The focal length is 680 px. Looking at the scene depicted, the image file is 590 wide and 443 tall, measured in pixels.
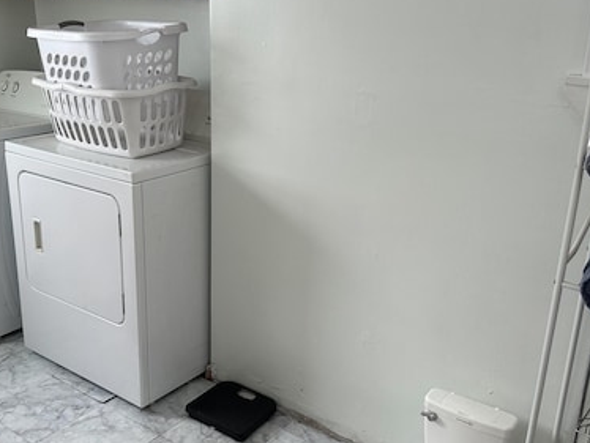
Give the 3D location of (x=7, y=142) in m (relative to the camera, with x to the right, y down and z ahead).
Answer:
(-1.15, -0.32, 2.63)

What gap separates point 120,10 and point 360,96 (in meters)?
1.56

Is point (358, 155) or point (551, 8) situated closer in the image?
point (551, 8)

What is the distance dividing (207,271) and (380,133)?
3.11 ft

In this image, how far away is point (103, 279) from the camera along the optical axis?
246 centimetres

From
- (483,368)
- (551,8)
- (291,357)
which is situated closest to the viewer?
(551,8)

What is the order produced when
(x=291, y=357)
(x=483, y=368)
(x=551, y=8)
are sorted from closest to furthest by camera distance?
(x=551, y=8) → (x=483, y=368) → (x=291, y=357)

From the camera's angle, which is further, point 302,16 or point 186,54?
point 186,54

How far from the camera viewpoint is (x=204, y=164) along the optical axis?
2.52 meters

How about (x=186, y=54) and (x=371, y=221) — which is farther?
(x=186, y=54)

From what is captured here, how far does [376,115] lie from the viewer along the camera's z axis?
2.09m

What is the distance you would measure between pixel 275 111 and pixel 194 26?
819 millimetres

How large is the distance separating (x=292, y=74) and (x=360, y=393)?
3.59ft

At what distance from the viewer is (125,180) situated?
2.27m

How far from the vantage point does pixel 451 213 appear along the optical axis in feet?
6.64

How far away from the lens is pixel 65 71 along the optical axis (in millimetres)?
2401

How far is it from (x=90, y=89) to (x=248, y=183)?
640mm

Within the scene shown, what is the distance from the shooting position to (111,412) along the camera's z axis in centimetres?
252

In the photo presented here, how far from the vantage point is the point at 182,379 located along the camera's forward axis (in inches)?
106

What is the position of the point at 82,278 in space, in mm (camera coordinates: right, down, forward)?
(-805, 215, 2529)

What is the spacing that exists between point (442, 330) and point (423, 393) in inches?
9.4

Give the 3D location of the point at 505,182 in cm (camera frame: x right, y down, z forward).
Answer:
(56, -11, 191)

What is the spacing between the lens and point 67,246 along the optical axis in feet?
8.33
